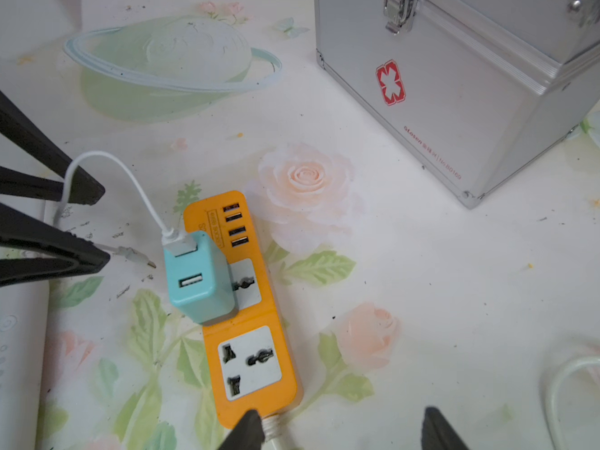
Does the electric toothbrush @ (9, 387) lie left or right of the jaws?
Left.
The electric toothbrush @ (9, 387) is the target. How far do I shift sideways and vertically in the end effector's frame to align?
21 centimetres to the left; 7 centimetres down.
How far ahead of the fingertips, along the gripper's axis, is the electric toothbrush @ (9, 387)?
7 centimetres.
